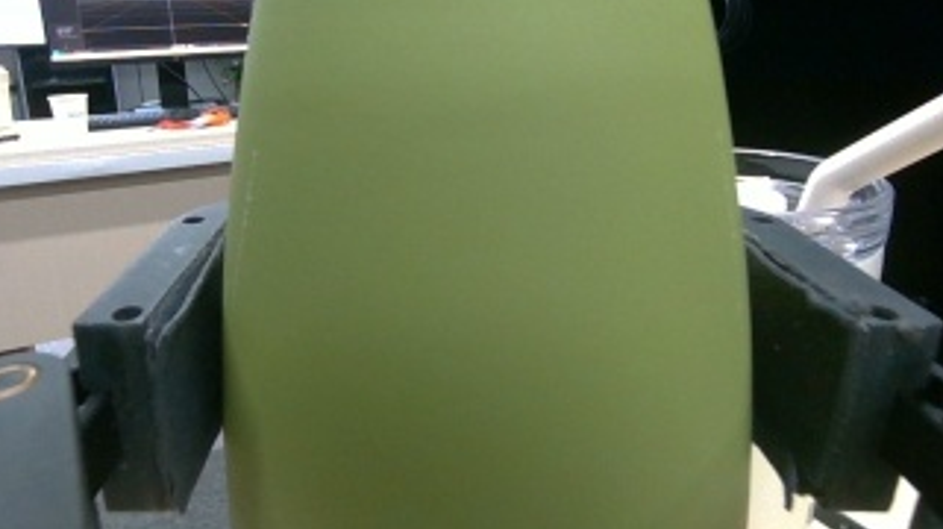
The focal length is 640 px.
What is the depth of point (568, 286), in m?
0.06
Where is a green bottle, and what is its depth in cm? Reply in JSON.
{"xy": [489, 318], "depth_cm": 6.3}
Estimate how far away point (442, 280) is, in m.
0.06
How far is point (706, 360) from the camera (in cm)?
6.6
